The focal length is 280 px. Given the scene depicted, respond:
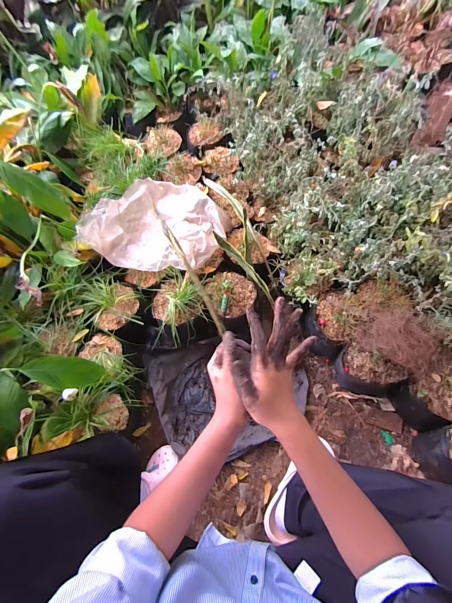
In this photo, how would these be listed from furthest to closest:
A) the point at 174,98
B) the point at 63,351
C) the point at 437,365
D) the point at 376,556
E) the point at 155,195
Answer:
the point at 174,98 > the point at 155,195 > the point at 63,351 > the point at 437,365 > the point at 376,556

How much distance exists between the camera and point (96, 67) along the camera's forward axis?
3.665 feet

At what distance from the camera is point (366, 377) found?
69.9 cm

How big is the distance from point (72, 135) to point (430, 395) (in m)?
1.449

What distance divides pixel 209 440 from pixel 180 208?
27.75 inches

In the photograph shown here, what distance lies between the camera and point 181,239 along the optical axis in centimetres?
77.8

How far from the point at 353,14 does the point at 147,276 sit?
5.245 feet

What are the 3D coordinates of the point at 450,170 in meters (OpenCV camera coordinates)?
(0.584, -0.341, 0.732)

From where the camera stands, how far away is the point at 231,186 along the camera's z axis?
3.351 ft

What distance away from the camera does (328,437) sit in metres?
0.777

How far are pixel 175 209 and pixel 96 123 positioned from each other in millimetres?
556

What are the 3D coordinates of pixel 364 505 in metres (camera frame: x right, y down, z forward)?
(0.177, 0.259, 0.357)

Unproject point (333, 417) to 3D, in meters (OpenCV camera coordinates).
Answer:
(0.305, 0.327, 0.795)

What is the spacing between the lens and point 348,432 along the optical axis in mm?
775

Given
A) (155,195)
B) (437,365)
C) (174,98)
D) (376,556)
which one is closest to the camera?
(376,556)

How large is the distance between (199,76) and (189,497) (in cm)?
128.1

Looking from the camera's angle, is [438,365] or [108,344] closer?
[438,365]

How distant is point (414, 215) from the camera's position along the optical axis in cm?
73.4

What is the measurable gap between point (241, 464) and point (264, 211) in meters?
0.771

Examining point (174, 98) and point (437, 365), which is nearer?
point (437, 365)

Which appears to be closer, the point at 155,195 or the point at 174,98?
the point at 155,195

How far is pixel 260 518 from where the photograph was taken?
0.695m

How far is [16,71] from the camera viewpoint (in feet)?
3.671
